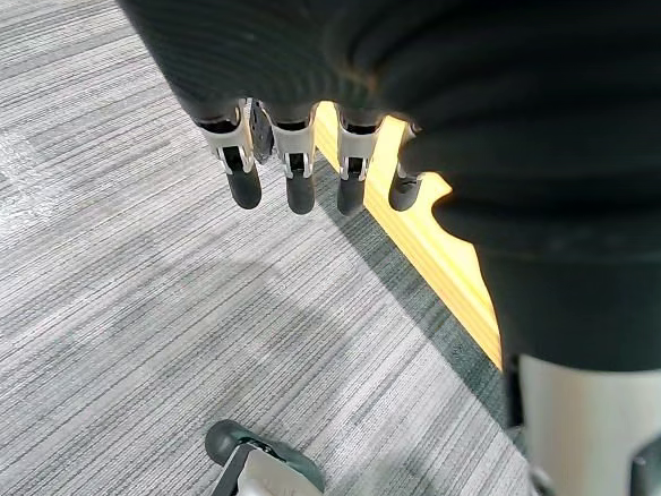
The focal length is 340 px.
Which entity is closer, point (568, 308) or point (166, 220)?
point (568, 308)

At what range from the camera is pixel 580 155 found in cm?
4.3

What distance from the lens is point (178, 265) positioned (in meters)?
0.537

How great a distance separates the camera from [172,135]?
607mm

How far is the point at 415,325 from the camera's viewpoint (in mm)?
620

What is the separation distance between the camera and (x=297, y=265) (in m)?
0.594

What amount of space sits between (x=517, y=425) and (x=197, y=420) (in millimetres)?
515

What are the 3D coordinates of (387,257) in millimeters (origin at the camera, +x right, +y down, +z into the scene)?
(111, 20, 656)

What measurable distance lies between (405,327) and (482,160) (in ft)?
1.945

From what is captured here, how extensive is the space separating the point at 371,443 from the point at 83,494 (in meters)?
0.392

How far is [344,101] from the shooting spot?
0.272 ft

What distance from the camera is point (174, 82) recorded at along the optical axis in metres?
0.081

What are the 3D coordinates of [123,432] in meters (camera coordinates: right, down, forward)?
(-0.277, 0.247, 0.454)

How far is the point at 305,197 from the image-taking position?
19.3 centimetres

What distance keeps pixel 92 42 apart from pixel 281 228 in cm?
46.8

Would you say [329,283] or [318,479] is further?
[329,283]

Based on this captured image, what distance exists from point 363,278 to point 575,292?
0.580 m

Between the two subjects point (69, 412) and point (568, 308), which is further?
point (69, 412)

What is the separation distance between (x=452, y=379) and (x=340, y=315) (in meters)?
0.233

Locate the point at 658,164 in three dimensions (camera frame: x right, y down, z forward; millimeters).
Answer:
(39, -10, 41)

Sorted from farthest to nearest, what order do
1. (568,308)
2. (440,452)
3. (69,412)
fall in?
(440,452), (69,412), (568,308)

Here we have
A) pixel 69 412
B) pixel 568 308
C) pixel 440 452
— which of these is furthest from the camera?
pixel 440 452

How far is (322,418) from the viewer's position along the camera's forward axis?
1.706 feet
